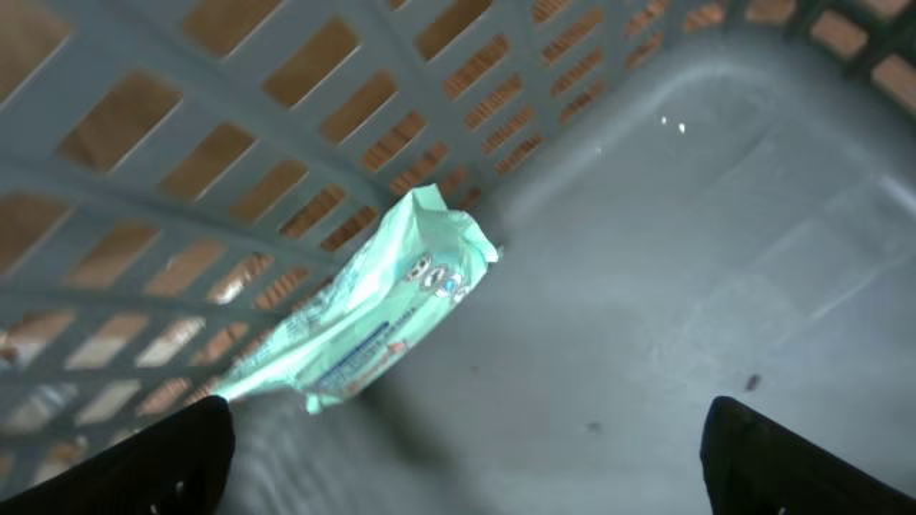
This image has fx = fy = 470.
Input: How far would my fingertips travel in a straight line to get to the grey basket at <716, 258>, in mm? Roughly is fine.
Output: 169
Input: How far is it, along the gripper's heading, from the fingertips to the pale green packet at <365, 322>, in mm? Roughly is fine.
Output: 92
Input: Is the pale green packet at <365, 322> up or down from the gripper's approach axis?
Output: down
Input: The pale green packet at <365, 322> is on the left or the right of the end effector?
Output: left
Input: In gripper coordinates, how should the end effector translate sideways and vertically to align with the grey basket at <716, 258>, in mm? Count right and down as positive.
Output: 118, 20
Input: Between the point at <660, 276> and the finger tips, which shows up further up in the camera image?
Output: the point at <660, 276>
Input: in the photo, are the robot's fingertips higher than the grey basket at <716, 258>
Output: no
